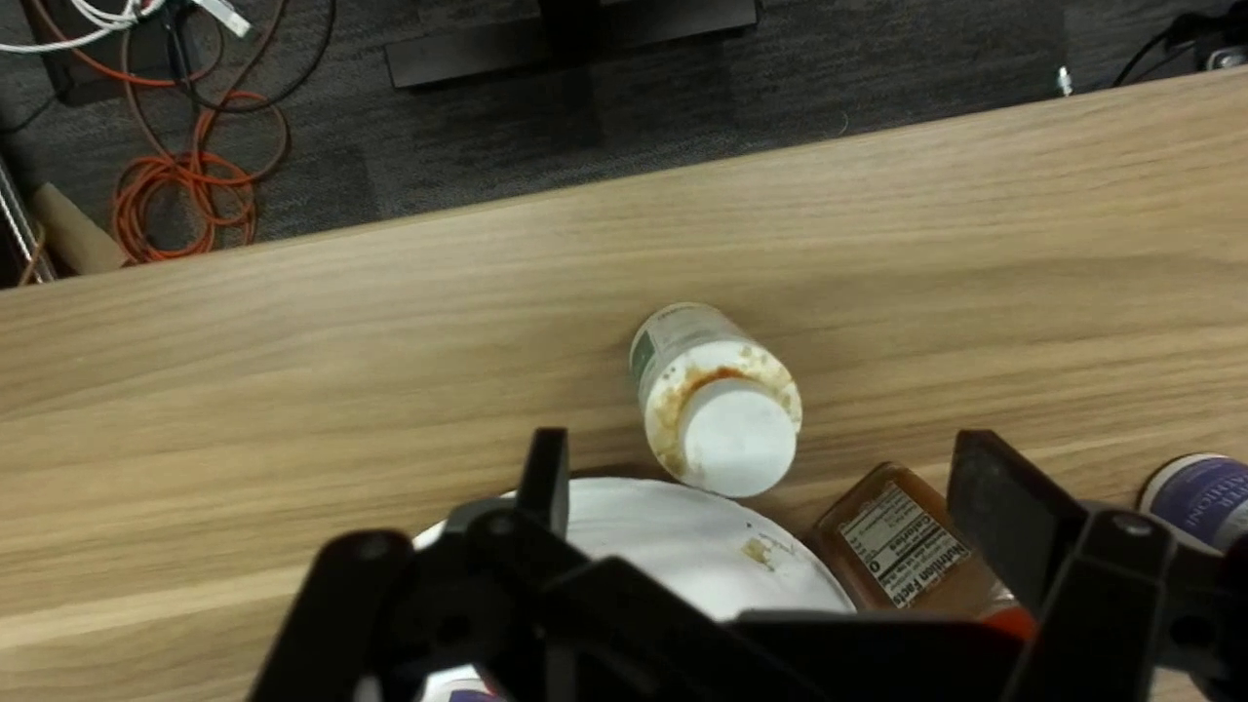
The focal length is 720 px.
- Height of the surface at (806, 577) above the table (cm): 2.0
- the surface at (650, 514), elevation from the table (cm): 2.2
